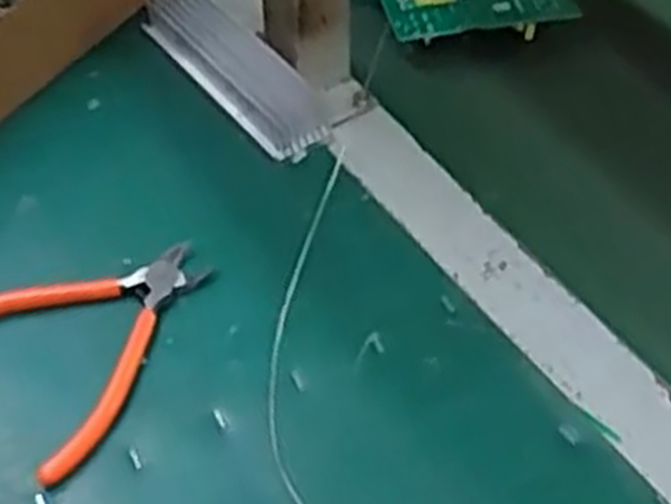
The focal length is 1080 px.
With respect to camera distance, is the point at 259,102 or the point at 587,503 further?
the point at 259,102

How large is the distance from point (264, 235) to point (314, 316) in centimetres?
6.1

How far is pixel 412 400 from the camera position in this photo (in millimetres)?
550

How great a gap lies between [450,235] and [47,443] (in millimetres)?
244

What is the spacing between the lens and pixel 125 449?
21.14 inches

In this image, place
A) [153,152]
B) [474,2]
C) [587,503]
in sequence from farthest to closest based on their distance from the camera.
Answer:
[474,2] → [153,152] → [587,503]

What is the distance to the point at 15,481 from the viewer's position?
0.517m

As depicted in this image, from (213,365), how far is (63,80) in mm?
245

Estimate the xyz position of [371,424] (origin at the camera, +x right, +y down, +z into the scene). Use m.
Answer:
(0.018, 0.087, 0.541)

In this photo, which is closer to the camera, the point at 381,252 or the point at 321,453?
the point at 321,453

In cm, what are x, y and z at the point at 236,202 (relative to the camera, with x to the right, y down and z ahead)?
(-5.6, -2.9, 62.7)

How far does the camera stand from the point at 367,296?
0.588m

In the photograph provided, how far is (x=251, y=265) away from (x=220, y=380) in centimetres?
7.5

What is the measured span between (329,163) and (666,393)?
0.237 metres

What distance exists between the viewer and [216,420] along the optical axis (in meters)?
0.539

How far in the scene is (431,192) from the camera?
643 mm

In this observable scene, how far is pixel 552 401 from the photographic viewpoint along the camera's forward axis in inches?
21.45

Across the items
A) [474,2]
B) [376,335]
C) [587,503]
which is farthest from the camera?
[474,2]

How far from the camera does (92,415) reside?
21.18 inches

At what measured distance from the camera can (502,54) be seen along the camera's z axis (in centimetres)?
72.9

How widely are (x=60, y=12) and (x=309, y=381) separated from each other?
29.1 cm

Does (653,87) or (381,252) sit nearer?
(381,252)

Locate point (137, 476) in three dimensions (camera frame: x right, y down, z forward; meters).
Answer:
(-0.096, 0.109, 0.531)
